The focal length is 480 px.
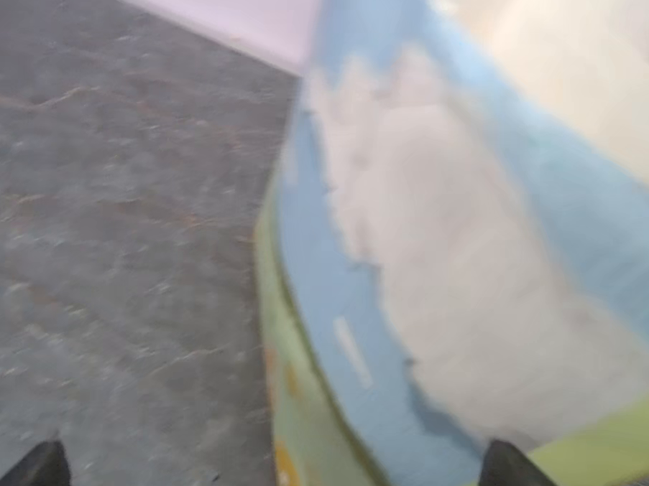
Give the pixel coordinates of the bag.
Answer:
[470,228]

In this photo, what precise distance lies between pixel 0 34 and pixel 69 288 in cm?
26.8

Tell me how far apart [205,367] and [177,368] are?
0.02m

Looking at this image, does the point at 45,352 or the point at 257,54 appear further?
the point at 257,54

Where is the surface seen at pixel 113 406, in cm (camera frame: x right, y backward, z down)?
(-12.6, -28.3, 9.0)

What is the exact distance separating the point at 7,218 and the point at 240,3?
1.007 feet

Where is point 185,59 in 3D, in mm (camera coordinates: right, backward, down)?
(-139, -454, -172)

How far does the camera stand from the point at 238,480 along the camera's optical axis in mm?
284

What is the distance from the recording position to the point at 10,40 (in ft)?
1.33

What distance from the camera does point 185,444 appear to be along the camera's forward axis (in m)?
0.28

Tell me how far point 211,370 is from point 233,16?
356mm

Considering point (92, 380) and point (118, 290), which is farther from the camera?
point (118, 290)

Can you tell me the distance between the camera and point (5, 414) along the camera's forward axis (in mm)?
263

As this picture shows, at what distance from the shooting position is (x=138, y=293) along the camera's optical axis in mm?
321

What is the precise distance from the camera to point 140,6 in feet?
1.57

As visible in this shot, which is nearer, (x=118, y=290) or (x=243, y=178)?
(x=118, y=290)

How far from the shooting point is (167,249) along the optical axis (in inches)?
13.57

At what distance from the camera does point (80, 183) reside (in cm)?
35.2
